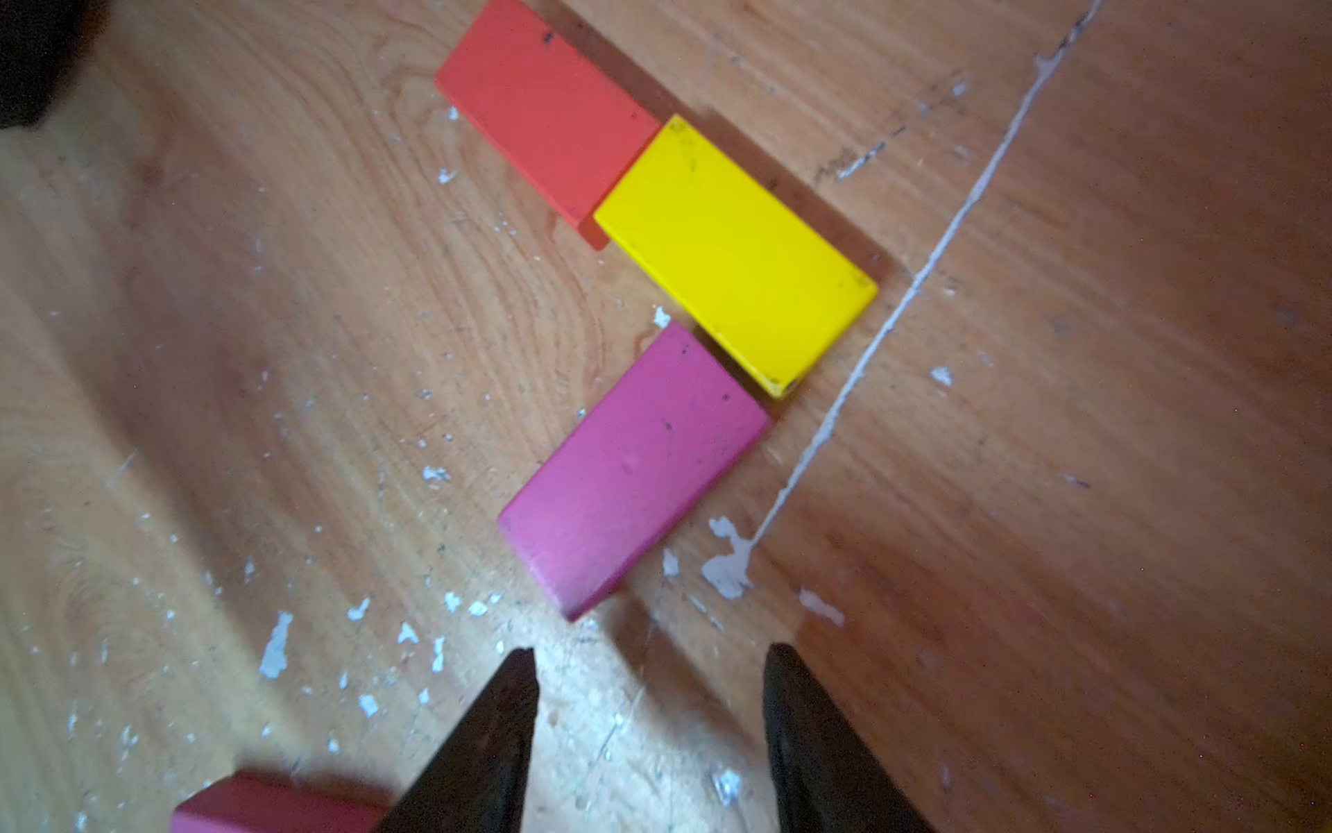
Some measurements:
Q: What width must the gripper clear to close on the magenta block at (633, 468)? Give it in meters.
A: 0.030 m
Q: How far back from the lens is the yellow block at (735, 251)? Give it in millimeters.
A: 100 mm
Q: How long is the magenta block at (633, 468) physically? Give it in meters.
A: 0.060 m
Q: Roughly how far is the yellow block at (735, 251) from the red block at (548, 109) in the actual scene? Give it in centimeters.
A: 6.0 cm
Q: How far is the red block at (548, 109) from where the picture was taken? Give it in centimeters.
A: 11.6 cm
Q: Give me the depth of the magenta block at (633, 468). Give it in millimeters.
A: 101 mm
